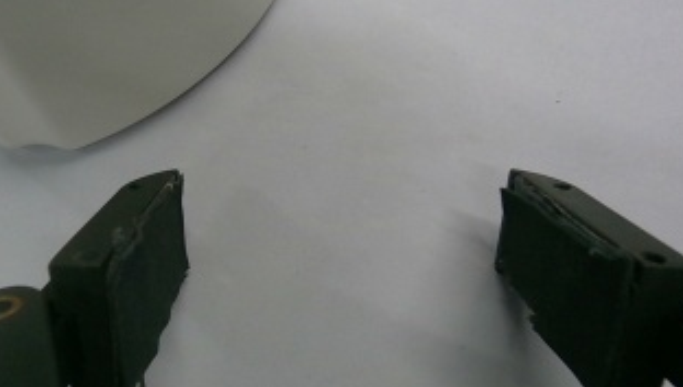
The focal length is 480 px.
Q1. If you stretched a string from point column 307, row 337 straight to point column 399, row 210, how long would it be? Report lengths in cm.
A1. 3.6 cm.

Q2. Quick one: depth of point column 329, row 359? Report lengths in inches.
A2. 3.8 in.

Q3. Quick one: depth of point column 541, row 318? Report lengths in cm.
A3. 8.2 cm.

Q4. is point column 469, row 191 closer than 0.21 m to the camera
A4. Yes.

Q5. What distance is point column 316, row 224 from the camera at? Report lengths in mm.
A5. 110 mm.

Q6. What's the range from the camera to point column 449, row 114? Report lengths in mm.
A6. 126 mm.

